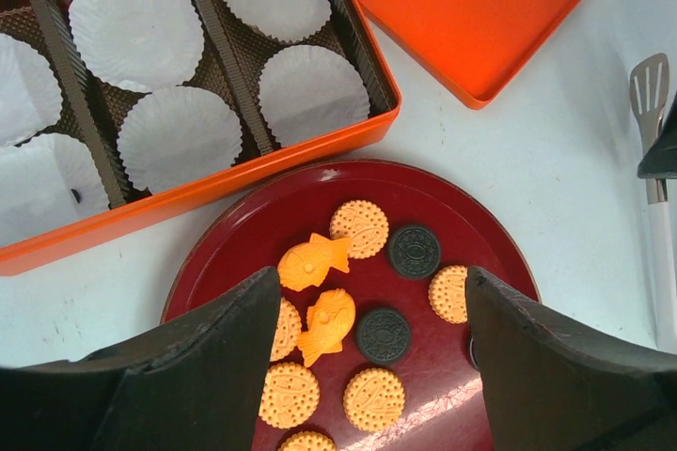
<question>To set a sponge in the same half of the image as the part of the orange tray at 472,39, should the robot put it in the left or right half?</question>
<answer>right</answer>
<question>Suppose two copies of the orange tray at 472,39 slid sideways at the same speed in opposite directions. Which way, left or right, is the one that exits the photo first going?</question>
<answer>right</answer>
